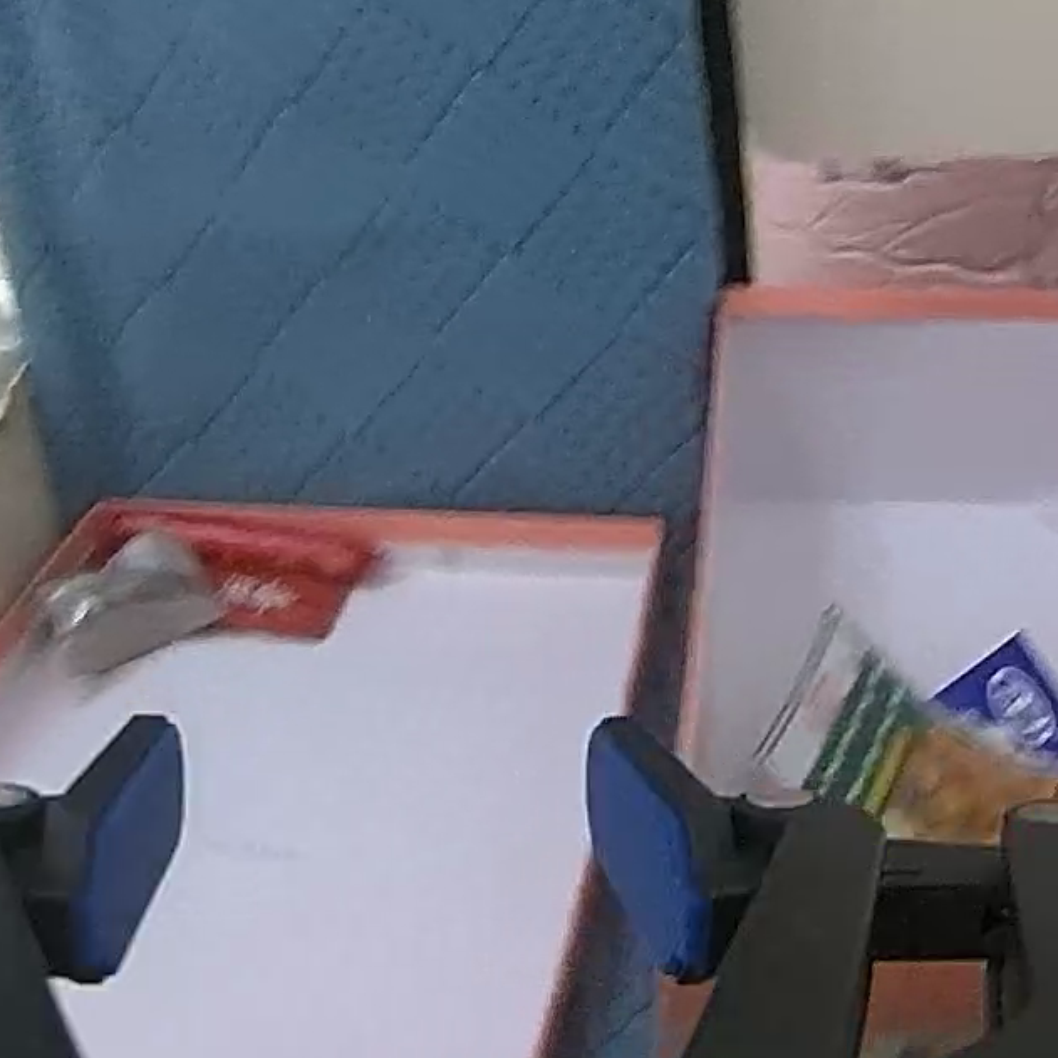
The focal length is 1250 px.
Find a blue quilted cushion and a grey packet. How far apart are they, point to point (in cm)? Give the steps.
Blue quilted cushion: pixel (346, 49), depth: about 51.3 cm
Grey packet: pixel (121, 604), depth: about 58.1 cm
Difference across the image: about 26.6 cm
Depth difference = 58.1 - 51.3 = 6.8 cm
Total distance = sqrt(difference across the image^2 + depth difference^2) = sqrt(26.6^2 + 6.8^2) = 27.5 cm
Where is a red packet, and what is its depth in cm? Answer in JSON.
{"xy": [277, 579], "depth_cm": 61.3}
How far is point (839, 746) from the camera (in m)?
0.379
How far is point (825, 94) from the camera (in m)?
0.511
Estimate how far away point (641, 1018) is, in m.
0.379
